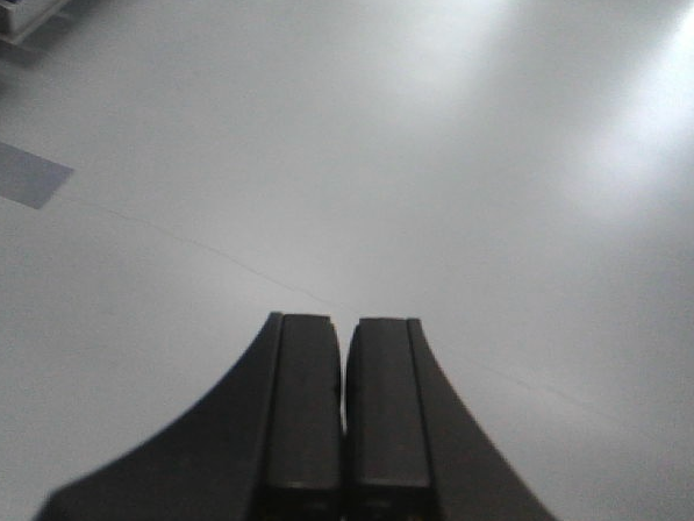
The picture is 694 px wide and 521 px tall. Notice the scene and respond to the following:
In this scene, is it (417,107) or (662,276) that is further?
(417,107)

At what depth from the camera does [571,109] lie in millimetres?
1901

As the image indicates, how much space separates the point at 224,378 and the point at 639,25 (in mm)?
2758

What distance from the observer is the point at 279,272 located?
1267 millimetres

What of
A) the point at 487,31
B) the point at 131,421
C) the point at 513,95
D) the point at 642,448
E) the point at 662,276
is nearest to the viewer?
the point at 131,421

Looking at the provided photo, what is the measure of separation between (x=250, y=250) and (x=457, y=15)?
1.37 meters

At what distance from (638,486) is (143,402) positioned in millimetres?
956

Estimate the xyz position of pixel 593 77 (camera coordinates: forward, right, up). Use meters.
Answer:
(2.057, 0.876, 0.653)

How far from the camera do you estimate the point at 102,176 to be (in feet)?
4.32

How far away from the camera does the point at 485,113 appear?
1.79 m

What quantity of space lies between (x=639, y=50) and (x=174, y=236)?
1.96m

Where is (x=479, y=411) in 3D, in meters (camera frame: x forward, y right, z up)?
(1.180, 0.264, -0.300)

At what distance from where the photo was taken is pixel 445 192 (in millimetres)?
1537

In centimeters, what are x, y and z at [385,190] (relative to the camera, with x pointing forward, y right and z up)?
(149.4, 10.0, 18.4)

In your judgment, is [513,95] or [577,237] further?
[513,95]

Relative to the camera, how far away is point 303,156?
1502 millimetres

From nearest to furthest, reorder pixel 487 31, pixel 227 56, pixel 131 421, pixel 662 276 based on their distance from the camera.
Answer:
pixel 131 421 → pixel 662 276 → pixel 227 56 → pixel 487 31

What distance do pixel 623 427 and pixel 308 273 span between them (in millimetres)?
728

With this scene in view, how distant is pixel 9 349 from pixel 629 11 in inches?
101.16

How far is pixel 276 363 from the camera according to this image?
107 mm

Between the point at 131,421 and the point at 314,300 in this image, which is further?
the point at 314,300

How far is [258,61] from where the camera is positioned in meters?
1.70

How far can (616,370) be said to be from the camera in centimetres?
131.8
